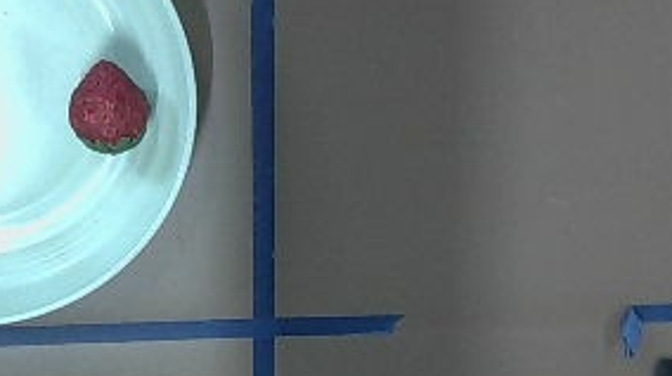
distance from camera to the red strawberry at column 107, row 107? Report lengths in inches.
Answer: 17.0 in
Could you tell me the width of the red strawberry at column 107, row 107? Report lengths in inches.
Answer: 1.3 in
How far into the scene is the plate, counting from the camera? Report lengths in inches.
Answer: 18.6 in
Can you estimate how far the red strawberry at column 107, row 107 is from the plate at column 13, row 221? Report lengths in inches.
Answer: 3.0 in
